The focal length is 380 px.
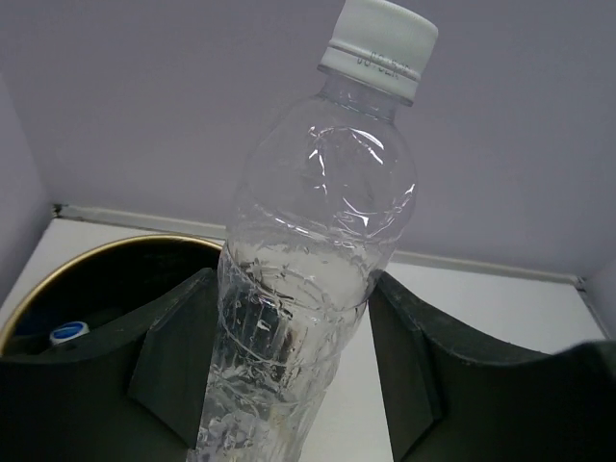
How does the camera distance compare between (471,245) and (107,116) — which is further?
(471,245)

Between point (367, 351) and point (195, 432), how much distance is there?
0.55m

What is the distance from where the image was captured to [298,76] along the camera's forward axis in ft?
1.75

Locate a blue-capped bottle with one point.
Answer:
(67, 332)

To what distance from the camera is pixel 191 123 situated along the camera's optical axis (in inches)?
22.97

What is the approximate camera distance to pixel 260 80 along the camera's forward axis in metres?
0.54

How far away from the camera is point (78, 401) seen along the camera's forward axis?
58mm

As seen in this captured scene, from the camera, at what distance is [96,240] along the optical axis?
2.121 feet

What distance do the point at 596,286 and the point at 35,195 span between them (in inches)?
47.10

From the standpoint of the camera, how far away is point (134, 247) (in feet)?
1.17

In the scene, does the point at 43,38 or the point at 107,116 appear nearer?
the point at 43,38

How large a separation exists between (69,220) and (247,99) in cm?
39.0

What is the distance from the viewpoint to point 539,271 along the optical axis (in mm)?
884

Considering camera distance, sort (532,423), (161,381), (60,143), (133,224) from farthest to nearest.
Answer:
(133,224) → (60,143) → (161,381) → (532,423)

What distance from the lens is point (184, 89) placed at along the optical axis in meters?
0.54

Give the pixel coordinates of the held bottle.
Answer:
[322,220]

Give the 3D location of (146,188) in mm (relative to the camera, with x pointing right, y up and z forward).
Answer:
(-294, 87, 673)

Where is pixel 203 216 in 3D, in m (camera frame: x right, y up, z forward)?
(-0.207, 0.039, 0.727)

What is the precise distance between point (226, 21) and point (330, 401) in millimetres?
545
